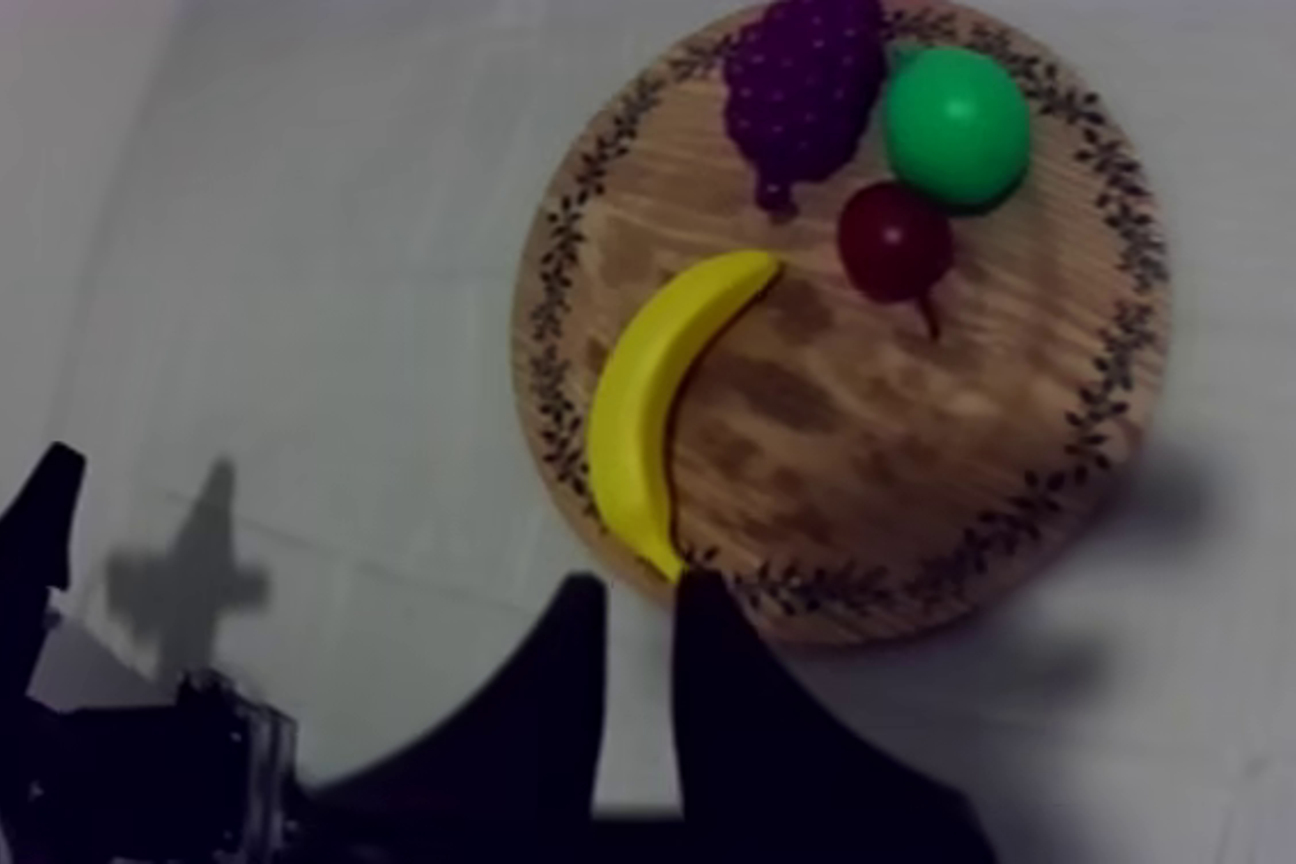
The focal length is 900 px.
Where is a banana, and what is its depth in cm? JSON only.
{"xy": [646, 391], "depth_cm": 38.1}
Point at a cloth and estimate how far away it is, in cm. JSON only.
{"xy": [221, 276], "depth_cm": 59.1}
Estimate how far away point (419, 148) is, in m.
0.524
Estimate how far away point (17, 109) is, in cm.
63.5
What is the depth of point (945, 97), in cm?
31.9
